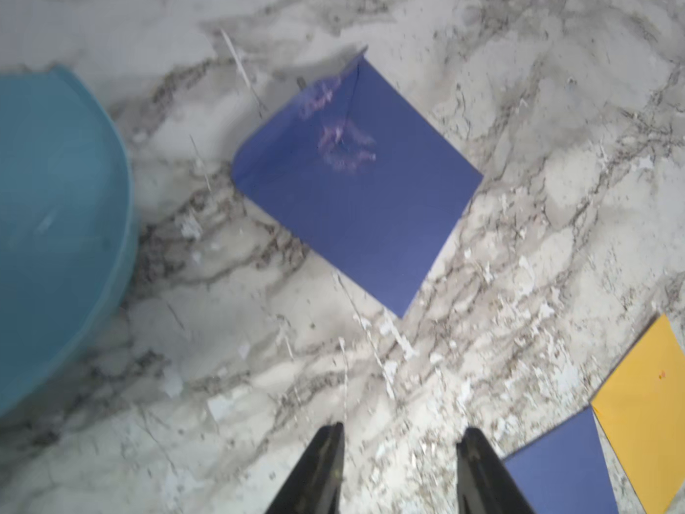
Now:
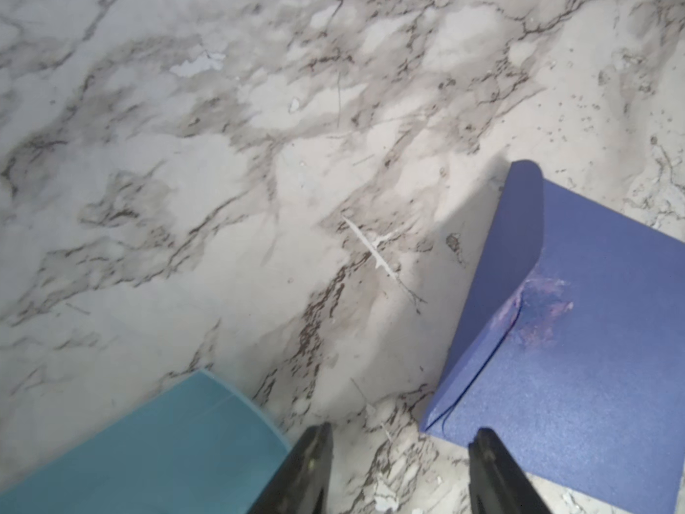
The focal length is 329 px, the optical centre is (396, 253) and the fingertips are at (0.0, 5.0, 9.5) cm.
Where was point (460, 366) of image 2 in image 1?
[280, 159]
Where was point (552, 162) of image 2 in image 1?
[388, 67]
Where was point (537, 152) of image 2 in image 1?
[379, 56]
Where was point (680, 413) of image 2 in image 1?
[427, 251]
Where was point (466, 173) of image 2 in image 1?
[325, 45]
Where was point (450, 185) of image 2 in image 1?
[311, 47]
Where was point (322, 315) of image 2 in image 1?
[180, 83]
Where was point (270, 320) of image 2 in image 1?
[133, 68]
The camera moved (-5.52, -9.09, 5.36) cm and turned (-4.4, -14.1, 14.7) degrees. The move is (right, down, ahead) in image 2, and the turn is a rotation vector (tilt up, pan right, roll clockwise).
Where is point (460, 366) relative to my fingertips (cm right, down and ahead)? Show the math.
In image 1: (280, 159)
Lens distortion: small
Without the rotation = (280, 159) rotated by (4.4, 14.1, -14.7) degrees = (341, 159)
Shift in y = 159 - 366 = -207 px
Pixels from centre = 159 - 253 = -94 px
Depth = (focal length * move down - pixels from centre * move ahead) / shift = (329 * (-9.09) - (-94) * 5.36) / (-207) = (-2990.61 - (-503.84)) / (-207) = -2486.77 / (-207) = 12.0 cm
Right of the camera: about 2.4 cm
Down from the camera: about 3.9 cm
Offset = (right, down, depth) - fingertips = (2.4, 3.9, 12.0) - (0.0, 5.0, 9.5) = (2.4, -1.1, 2.5) cm
Would closing now pinch that exact spot? no
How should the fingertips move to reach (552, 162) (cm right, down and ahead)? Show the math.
In image 1: (388, 67)
Lens distortion: small
Without the rotation = (388, 67) rotated by (4.4, 14.1, -14.7) degrees = (417, 29)
Shift in x = 417 - 552 = -135 px
Pixels from centre = 417 - 396 = 21 px
Depth = (focal length * move right - pixels from centre * move ahead) / shift = (329 * (-5.52) - 21 * 5.36) / (-135) = (-1816.08 - 112.56) / (-135) = -1928.64 / (-135) = 14.3 cm
Right of the camera: about 6.8 cm
Down from the camera: about -3.7 cm
Offset = (right, down, depth) - fingertips = (6.8, -3.7, 14.3) - (0.0, 5.0, 9.5) = (6.8, -8.7, 4.8) cm
Would closing now pinch that exact spot? no
